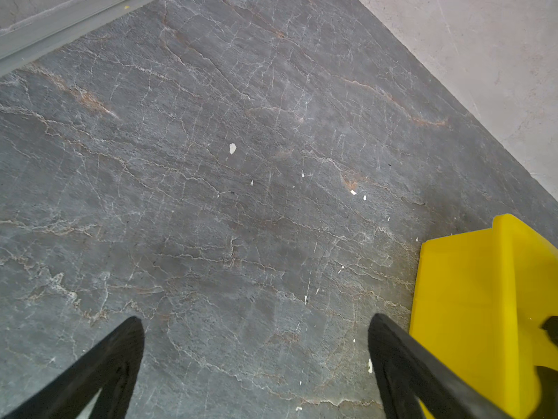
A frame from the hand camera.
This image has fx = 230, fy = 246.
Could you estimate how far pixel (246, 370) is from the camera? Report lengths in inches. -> It's 6.6 inches away.
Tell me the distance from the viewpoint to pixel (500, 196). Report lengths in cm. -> It's roughly 36.2 centimeters from the lens.
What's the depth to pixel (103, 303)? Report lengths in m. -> It's roughly 0.142 meters from the lens.
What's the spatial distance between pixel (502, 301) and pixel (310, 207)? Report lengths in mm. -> Around 146 millimeters.
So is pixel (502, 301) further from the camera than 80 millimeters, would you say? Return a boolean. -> true
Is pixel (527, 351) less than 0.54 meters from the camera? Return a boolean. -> true
